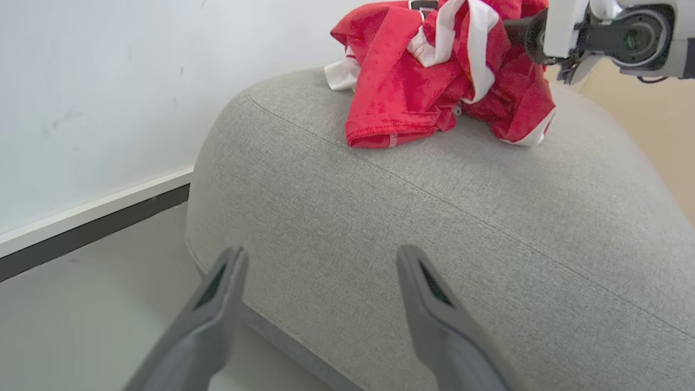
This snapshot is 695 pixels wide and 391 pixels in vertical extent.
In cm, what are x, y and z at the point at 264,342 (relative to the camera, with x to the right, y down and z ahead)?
(-12.0, 21.4, 51.9)

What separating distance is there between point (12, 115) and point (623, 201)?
2.134 feet

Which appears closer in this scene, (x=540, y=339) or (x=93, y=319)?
(x=540, y=339)

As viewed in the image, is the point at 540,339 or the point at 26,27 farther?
the point at 26,27

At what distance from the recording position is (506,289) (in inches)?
11.94

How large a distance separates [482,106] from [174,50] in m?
0.45

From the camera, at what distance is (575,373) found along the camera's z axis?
0.29 meters

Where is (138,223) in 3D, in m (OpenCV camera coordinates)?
(-0.377, 0.049, 0.641)

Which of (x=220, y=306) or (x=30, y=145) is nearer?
(x=220, y=306)

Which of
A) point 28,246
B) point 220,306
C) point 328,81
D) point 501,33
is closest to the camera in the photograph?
point 220,306

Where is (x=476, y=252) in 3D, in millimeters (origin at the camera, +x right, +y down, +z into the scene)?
(105, 47, 312)

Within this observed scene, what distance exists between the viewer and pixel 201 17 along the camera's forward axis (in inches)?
22.79

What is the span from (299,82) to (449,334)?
15.09 inches

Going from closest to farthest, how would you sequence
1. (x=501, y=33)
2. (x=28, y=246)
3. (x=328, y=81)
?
(x=501, y=33)
(x=328, y=81)
(x=28, y=246)

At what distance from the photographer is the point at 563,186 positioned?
1.179ft

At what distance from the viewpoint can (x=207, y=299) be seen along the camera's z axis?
0.272 feet

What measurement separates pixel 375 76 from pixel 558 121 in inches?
10.20

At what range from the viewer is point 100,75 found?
475 millimetres

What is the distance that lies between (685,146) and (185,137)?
4.304 feet

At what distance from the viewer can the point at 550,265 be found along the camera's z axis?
0.30 m

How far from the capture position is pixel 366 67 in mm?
361

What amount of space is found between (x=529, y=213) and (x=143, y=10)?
20.72 inches

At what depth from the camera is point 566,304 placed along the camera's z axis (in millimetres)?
295
